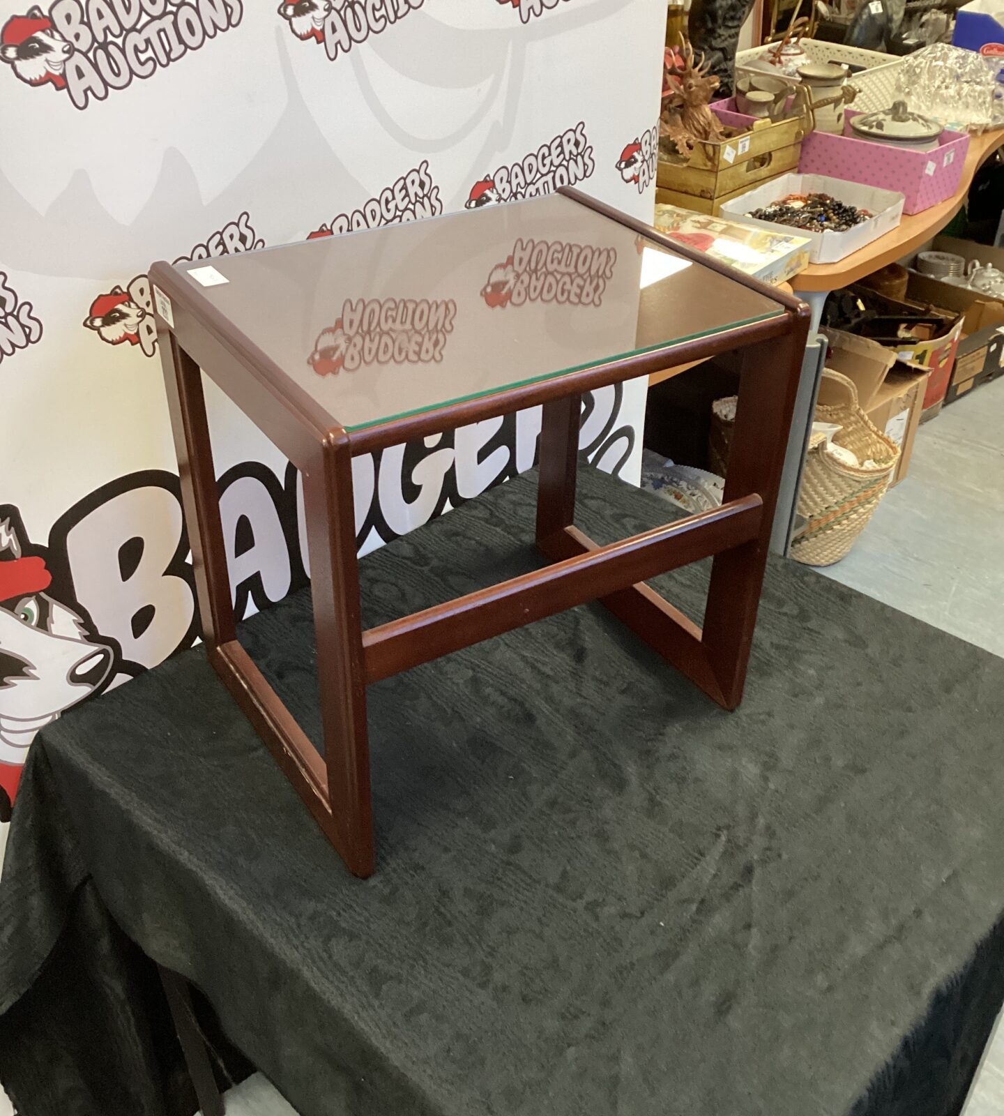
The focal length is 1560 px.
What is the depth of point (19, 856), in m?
1.52
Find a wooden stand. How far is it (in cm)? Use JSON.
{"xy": [496, 602], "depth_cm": 141.2}
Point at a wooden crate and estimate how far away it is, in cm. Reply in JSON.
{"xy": [732, 165], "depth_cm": 221.2}
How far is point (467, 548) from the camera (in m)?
1.74
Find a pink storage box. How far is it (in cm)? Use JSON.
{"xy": [876, 161], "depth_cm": 235.6}
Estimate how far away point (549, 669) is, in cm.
161.5
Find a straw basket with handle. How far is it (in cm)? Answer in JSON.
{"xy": [840, 480], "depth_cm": 233.7}
